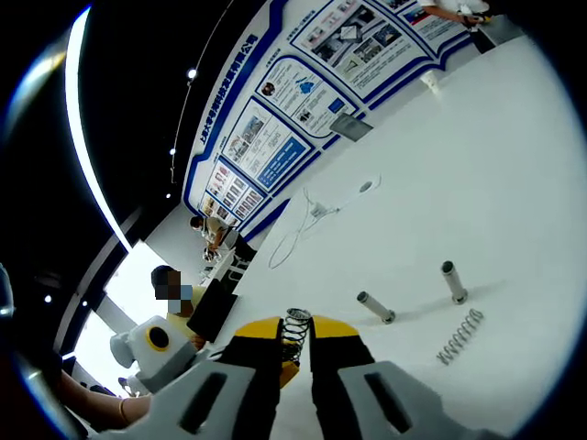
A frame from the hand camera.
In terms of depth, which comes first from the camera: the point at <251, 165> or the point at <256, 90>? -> The point at <256, 90>
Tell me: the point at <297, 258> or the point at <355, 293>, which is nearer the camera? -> The point at <355, 293>
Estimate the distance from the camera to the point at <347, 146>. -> 2.10 m
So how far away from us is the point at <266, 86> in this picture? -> 1.84 m
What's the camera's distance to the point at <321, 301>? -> 0.31 m
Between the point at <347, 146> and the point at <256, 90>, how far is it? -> 1.33 m
